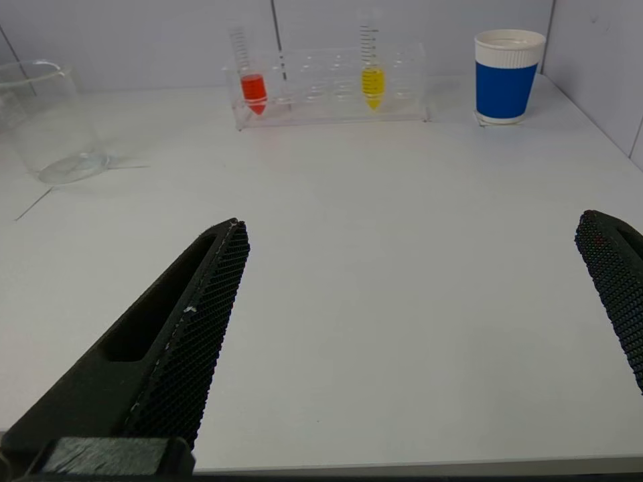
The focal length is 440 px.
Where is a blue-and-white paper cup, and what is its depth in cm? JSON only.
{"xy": [508, 49], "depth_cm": 45.8}
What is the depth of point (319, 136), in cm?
51.1
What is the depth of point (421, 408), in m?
0.233
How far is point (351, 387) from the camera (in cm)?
24.4
